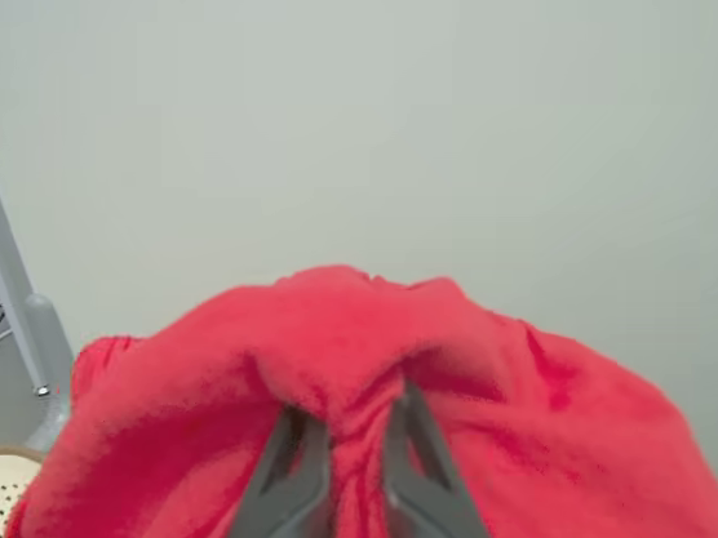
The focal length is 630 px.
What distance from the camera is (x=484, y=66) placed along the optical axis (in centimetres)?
53.9

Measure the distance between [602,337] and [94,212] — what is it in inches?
21.75

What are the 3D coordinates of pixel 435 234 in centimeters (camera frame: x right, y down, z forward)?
(7.5, -3.3, 61.9)

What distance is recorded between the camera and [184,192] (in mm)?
672

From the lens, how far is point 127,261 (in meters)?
0.737

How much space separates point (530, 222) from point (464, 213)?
0.199ft

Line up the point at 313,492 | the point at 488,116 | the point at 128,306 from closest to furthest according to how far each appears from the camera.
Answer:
the point at 313,492, the point at 488,116, the point at 128,306

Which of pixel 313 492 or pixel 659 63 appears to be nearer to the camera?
pixel 313 492

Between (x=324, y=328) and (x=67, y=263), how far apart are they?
29.14 inches

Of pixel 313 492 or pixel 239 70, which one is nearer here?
pixel 313 492

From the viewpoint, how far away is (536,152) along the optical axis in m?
0.559

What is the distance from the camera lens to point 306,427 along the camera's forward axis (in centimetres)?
9.4

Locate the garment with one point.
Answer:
[576,528]

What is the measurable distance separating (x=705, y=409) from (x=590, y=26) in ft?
1.278

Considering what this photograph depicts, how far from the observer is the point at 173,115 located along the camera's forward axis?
634mm

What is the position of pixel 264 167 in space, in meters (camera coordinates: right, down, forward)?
(-0.090, -0.097, 0.635)

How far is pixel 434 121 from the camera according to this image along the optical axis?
22.48 inches

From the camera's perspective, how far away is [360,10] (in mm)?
546
